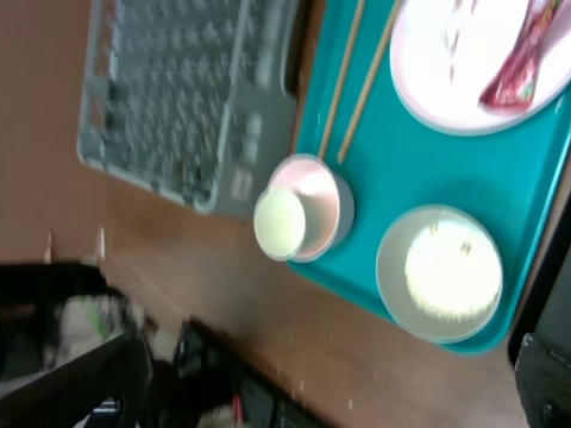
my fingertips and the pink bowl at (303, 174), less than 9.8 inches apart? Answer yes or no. no
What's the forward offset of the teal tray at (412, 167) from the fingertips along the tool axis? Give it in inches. 13
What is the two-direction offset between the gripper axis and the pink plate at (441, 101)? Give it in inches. right by 4 / up by 0
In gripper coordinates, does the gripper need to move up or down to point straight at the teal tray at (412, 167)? down
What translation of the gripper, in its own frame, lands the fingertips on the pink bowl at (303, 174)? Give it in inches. left by 1 / down by 3 / forward by 14
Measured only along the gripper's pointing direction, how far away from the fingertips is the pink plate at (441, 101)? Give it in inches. 13
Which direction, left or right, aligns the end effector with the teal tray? right
